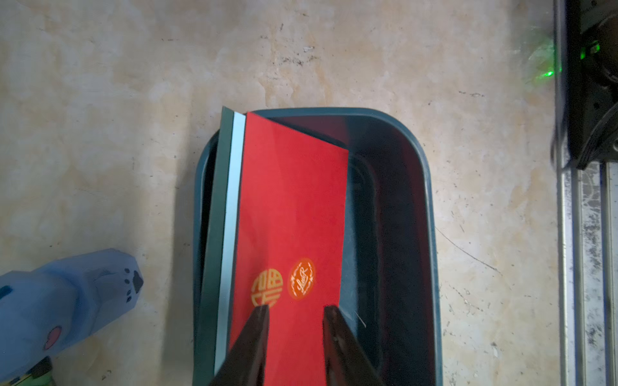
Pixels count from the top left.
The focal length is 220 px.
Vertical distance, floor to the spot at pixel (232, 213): 8.7 cm
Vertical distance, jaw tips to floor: 11.7 cm
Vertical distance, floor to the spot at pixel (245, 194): 8.3 cm
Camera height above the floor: 21.6 cm
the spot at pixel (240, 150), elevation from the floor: 8.6 cm
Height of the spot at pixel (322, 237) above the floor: 4.0 cm
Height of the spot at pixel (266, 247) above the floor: 7.3 cm
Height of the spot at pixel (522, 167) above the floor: 0.0 cm
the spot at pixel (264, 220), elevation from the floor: 7.4 cm
